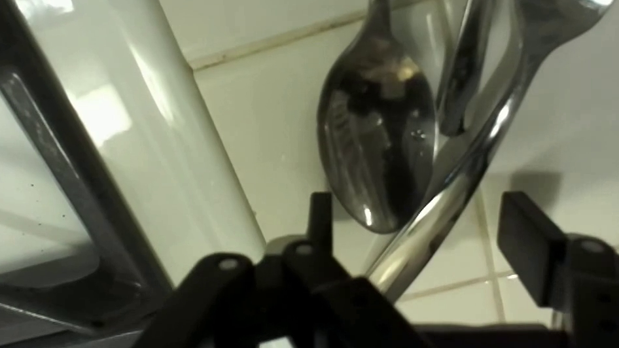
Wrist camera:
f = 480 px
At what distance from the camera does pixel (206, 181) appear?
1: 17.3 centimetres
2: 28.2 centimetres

1

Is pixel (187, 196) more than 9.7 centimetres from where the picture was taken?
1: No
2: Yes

2

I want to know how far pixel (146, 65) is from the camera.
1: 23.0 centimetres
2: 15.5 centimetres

2

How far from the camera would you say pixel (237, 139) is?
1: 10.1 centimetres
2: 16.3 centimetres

2

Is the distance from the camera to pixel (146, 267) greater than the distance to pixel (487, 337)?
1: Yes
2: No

1

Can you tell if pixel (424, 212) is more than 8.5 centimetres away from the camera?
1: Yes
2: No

1

